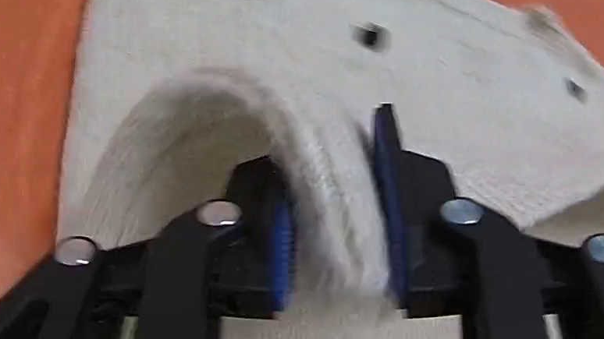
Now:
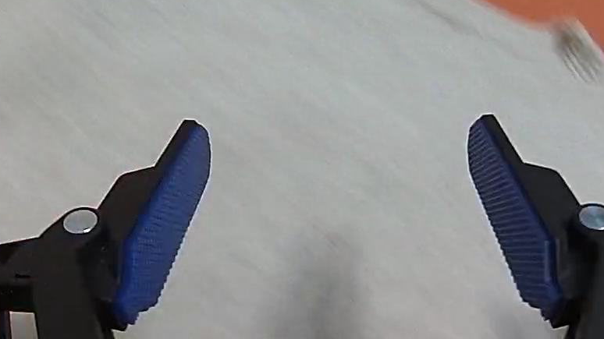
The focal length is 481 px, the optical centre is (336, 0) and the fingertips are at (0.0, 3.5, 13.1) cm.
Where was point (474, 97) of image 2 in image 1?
[471, 79]
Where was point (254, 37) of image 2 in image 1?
[315, 38]
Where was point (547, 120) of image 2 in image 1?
[526, 94]
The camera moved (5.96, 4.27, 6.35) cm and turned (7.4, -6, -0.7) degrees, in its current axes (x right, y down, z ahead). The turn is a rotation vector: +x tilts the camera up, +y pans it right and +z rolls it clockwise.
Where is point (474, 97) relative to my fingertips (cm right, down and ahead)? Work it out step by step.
Same point in image 1: (471, 79)
Lens distortion: small
Without the rotation = (471, 79) rotated by (-7.4, 6, 0.7) degrees = (531, 151)
Shift in x = 531 - 474 = 57 px
Pixels from centre = 531 - 336 = 195 px
Depth = (focal length × move right - pixels from centre × move ahead) / shift = (481 × 5.96 - 195 × 6.35) / 57 = (2866.76 - 1238.25) / 57 = 1628.51 / 57 = 28.6 cm
Right of the camera ≈ 8.5 cm
Down from the camera ≈ 6.0 cm
Offset = (right, down, depth) - fingertips = (8.5, 6.0, 28.6) - (0.0, 3.5, 13.1) = (8.5, 2.5, 15.5) cm
Would the fingertips close on that exact spot? no
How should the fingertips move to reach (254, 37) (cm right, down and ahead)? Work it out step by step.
Same point in image 1: (315, 38)
Lens distortion: small
Without the rotation = (315, 38) rotated by (-7.4, 6, 0.7) degrees = (365, 102)
Shift in x = 365 - 254 = 111 px
Pixels from centre = 365 - 336 = 29 px
Depth = (focal length × move right - pixels from centre × move ahead) / shift = (481 × 5.96 - 29 × 6.35) / 111 = (2866.76 - 184.15) / 111 = 2682.61 / 111 = 24.2 cm
Right of the camera = (x - centre x) × depth / focal length = (254 - 336) × 24.2 / 481 = -4.1 cm
Down from the camera = (y - centre y) × depth / focal length = (37 - 0) × 24.2 / 481 = 1.9 cm
Offset = (right, down, depth) - fingertips = (-4.1, 1.9, 24.2) - (0.0, 3.5, 13.1) = (-4.1, -1.6, 11.1) cm
Would the fingertips close on that exact spot? no
